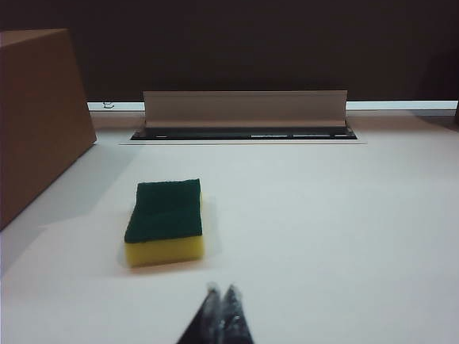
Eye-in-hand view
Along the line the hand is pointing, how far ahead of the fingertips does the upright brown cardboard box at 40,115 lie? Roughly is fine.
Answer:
0.33m.
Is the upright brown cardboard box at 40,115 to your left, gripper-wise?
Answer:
Yes.
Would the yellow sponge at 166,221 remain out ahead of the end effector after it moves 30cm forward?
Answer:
No.
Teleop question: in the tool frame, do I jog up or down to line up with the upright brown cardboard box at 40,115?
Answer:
Down.
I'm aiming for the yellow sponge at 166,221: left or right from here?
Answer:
Left.
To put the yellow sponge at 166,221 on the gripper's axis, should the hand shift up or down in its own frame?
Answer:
Down.
